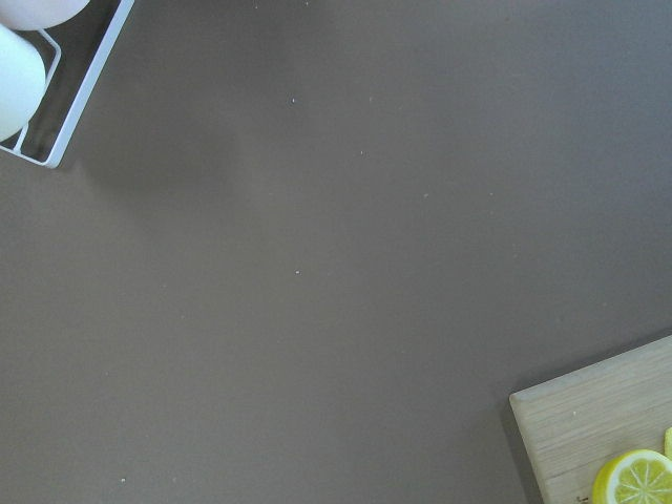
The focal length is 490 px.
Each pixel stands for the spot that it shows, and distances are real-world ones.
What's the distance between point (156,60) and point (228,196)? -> Approximately 4.3in.
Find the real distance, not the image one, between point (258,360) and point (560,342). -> Approximately 8.8in.
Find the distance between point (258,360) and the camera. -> Approximately 13.9in.
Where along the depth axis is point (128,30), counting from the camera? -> Approximately 13.6in.
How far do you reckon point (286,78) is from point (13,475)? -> Approximately 13.6in.
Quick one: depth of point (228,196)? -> Approximately 13.8in.
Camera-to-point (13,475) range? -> Approximately 13.6in.
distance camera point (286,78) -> Approximately 13.9in.
